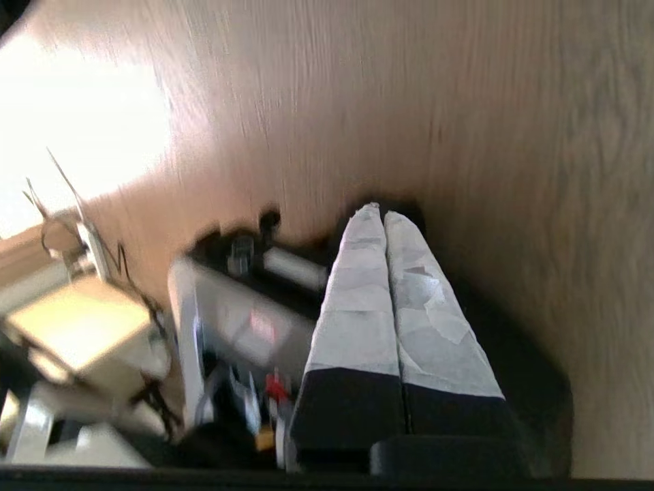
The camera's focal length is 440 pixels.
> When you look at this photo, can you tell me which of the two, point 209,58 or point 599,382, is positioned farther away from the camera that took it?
point 209,58
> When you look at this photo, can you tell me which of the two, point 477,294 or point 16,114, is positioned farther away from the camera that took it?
point 16,114
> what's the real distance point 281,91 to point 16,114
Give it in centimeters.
98.6
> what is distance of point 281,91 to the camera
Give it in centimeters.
56.0
